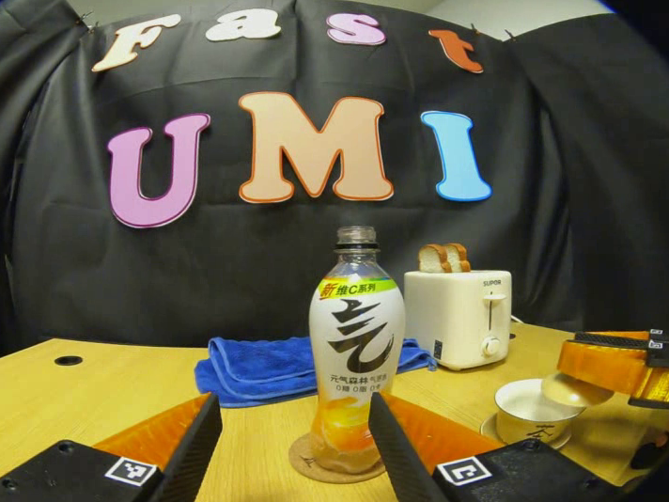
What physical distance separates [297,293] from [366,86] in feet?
2.171

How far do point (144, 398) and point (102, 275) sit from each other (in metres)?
0.449

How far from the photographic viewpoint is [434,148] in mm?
764

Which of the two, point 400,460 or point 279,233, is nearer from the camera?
point 400,460

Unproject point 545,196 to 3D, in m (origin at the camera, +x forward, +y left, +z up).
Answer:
(0.796, -0.694, 0.207)

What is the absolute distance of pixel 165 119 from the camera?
622 mm

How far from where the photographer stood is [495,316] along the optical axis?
41.5cm

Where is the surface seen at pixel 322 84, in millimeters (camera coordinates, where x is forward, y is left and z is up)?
(700, 17, 512)

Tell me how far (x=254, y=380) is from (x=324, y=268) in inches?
15.04

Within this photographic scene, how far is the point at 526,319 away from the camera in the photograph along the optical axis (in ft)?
2.540

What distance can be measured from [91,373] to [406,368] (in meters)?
0.494

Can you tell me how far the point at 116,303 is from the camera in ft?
1.840

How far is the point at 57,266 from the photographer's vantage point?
49.4cm

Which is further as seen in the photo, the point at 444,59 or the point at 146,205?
the point at 444,59

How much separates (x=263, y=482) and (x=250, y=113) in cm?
76.8

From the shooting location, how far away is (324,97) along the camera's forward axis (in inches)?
27.33

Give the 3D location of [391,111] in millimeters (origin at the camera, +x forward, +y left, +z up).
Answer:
(739, -165, 434)

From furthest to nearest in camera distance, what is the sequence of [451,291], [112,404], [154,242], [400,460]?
[154,242] > [451,291] > [112,404] > [400,460]

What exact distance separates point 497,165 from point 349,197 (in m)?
0.491

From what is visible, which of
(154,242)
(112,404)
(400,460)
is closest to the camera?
(400,460)

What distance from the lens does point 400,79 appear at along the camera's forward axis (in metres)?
0.761

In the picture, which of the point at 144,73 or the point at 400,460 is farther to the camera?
the point at 144,73

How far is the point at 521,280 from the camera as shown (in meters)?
0.767
